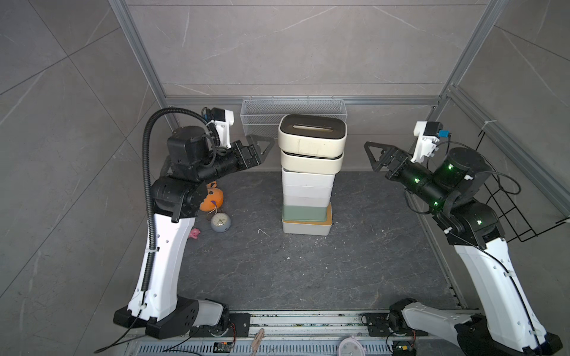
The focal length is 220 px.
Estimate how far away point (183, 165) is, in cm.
39.5
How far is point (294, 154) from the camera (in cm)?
65.5
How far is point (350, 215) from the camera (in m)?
1.05
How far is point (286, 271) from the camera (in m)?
0.87
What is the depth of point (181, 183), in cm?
39.1
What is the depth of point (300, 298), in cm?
81.3
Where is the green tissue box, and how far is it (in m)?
(290, 212), 0.885 m
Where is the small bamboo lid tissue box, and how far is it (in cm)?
(296, 200), 82.7 cm
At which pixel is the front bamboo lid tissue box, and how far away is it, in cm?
(290, 191), 78.1 cm
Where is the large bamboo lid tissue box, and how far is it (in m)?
(311, 228), 0.961 m
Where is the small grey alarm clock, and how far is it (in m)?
(220, 222), 0.969 m
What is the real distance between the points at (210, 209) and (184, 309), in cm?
62.2
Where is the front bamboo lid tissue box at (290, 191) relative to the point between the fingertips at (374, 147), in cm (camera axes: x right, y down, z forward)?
-21.4, 11.6, 22.6
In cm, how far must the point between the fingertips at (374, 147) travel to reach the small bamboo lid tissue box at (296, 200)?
36.6
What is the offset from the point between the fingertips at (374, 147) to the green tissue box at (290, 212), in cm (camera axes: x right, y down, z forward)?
-21.6, 20.3, 33.1
